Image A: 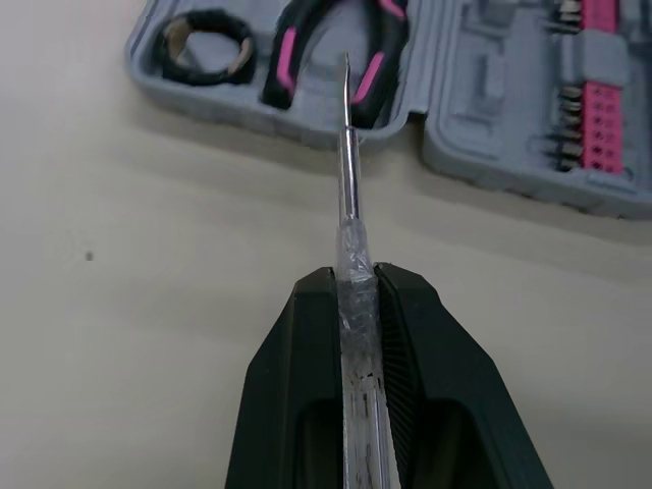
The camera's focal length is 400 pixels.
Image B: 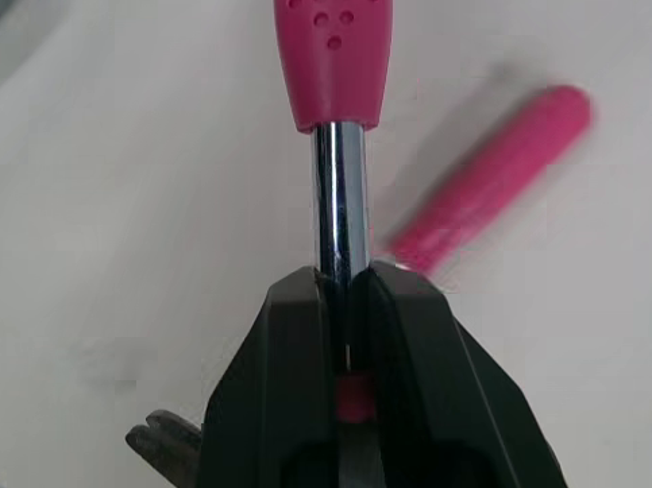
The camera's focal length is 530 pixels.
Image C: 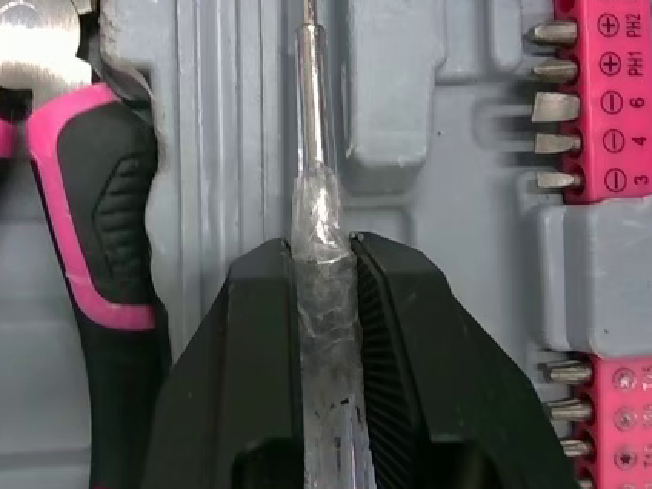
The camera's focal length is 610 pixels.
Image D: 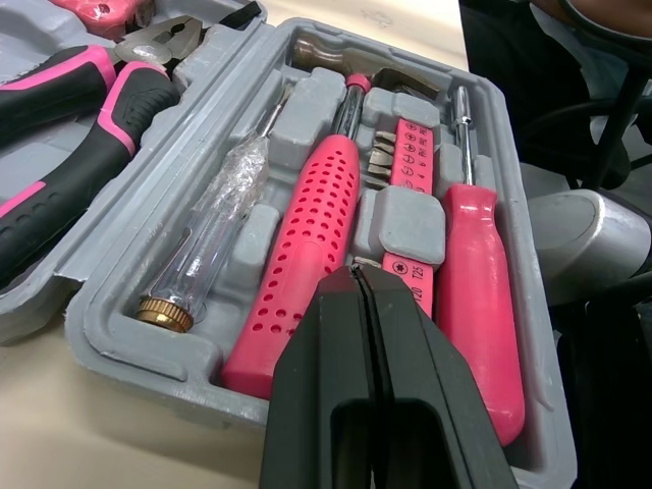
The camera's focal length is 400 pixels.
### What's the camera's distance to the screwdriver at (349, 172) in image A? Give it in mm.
It's 112 millimeters away.

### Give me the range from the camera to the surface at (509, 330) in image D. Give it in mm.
105 millimeters.

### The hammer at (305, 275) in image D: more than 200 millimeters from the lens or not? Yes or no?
no

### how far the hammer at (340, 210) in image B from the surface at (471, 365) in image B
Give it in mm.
Estimated: 39 millimeters.

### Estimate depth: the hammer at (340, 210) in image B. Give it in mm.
95 millimeters.

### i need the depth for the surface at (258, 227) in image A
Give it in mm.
The depth is 160 millimeters.

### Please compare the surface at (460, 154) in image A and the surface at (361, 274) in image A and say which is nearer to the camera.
The surface at (361, 274) in image A, I think.

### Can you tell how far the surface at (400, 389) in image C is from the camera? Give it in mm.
It's 68 millimeters away.

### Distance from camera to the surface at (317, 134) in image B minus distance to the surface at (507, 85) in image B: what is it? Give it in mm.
Estimated -96 millimeters.

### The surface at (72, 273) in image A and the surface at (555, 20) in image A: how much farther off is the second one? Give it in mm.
Just about 43 millimeters.

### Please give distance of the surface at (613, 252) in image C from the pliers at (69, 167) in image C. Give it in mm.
They're about 102 millimeters apart.

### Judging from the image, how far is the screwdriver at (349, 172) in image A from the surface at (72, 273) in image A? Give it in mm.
My estimate is 114 millimeters.

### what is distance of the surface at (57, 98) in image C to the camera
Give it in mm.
104 millimeters, roughly.

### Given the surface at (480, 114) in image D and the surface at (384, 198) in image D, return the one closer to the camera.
The surface at (384, 198) in image D is nearer.

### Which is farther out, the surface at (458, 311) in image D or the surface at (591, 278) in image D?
It's the surface at (591, 278) in image D.

